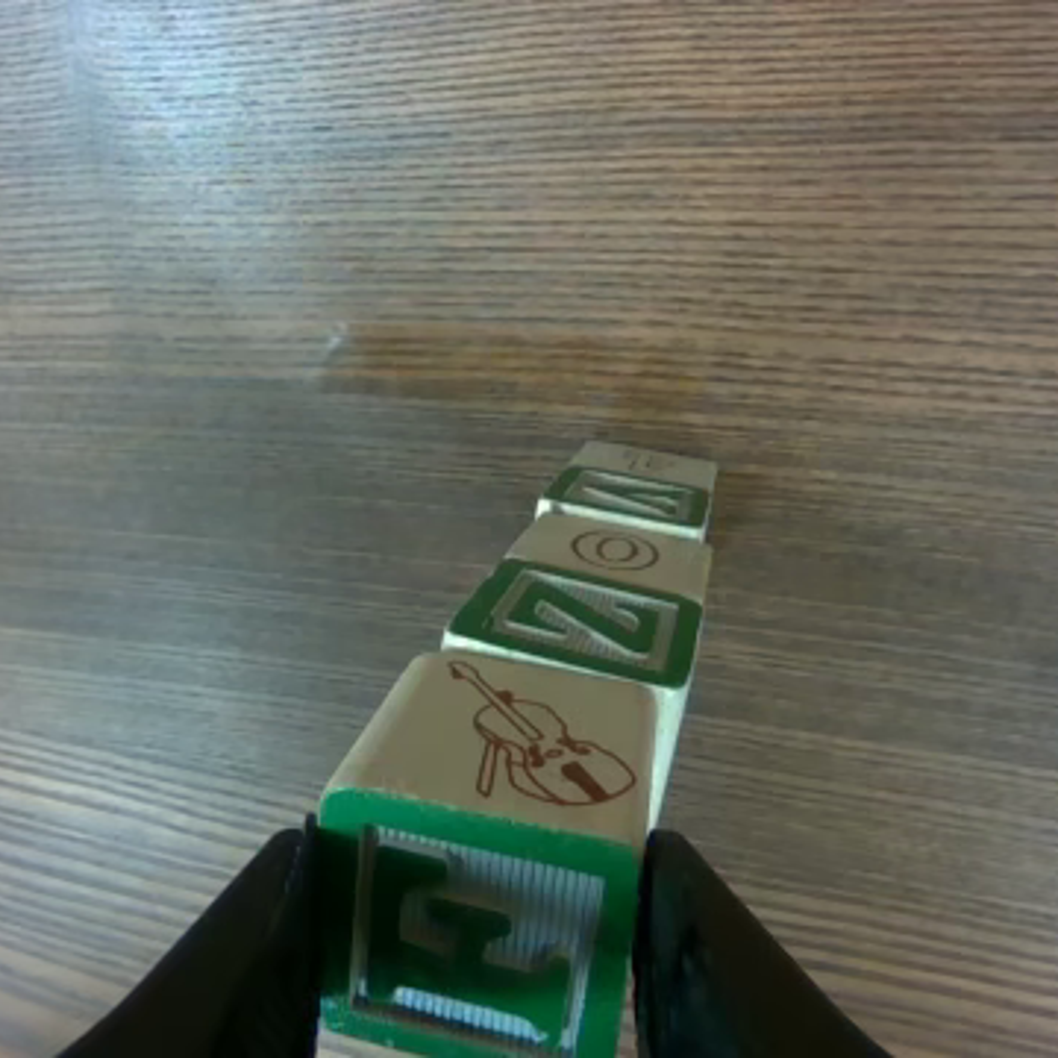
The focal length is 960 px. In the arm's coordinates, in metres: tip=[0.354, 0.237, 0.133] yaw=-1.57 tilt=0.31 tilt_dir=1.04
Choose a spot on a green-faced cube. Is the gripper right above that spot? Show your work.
Green-faced cube: at (486, 792)
Spot straight below the gripper: (479, 876)
Error right in the image ≈ 0.001 m
Error up in the image ≈ 0.011 m
Image right, in the arm's axes = (cos(yaw), sin(yaw)) = (cos(-1.57), sin(-1.57)) = (0.001, -1.000)
Image up, in the arm's axes = (-sin(yaw), cos(yaw)) = (1.000, 0.001)
Move = error right × image right + error up × image up = 0.001 × (0.001, -1.000) + 0.011 × (1.000, 0.001) = (0.011, -0.001) m
Goal = tip + move = (0.354, 0.237) + (0.011, -0.001) = (0.365, 0.236) m
Distance to move = √(0.011² + (-0.001)²) = 0.011 m
Lined up (within 0.02 m)? 0.011 < 0.02, so yes
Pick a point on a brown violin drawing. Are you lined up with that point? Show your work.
Brown violin drawing: at (559, 768)
Spot straight below the gripper: (479, 876)
Error right in the image ≈ 0.007 m
Error up in the image ≈ 0.011 m
Image right, in the arm's axes = (cos(yaw), sin(yaw)) = (cos(-1.57), sin(-1.57)) = (0.001, -1.000)
Image up, in the arm's axes = (-sin(yaw), cos(yaw)) = (1.000, 0.001)
Move = error right × image right + error up × image up = 0.007 × (0.001, -1.000) + 0.011 × (1.000, 0.001) = (0.011, -0.007) m
Goal = tip + move = (0.354, 0.237) + (0.011, -0.007) = (0.365, 0.230) m
Distance to move = √(0.011² + (-0.007)²) = 0.013 m
Lined up (within 0.02 m)? 0.013 < 0.02, so yes
